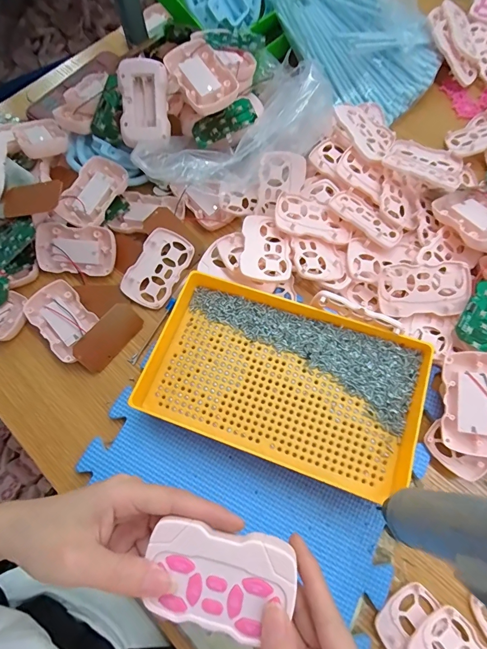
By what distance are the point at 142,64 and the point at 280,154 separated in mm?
176

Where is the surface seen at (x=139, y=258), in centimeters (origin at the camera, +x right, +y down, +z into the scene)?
(-11.6, -7.4, 40.4)

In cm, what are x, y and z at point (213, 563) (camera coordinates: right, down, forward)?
(-1.8, 13.8, 21.0)

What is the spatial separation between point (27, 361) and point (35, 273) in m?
0.10

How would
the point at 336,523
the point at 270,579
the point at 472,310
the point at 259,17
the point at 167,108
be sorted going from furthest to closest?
the point at 259,17
the point at 167,108
the point at 472,310
the point at 336,523
the point at 270,579

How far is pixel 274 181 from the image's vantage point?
1.340 ft

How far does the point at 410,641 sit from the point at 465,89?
0.65m

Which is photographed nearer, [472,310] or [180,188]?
[472,310]

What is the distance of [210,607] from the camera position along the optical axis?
206mm

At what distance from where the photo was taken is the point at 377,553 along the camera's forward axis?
0.31m

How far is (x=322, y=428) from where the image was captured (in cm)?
33.4

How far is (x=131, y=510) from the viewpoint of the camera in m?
0.22

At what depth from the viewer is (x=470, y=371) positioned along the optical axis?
12.92 inches

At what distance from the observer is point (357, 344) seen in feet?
1.14

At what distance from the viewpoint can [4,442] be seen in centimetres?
98.8

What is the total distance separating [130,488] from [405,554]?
0.815 ft

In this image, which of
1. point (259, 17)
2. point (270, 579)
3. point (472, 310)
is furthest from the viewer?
point (259, 17)

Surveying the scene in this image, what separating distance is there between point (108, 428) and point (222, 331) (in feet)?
0.49

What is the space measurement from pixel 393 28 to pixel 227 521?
57.8 cm

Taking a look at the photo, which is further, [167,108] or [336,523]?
[167,108]

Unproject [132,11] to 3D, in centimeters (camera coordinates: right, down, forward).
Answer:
(-15.1, -42.5, 49.2)

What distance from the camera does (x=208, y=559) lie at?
210 millimetres

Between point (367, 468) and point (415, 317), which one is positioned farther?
point (415, 317)
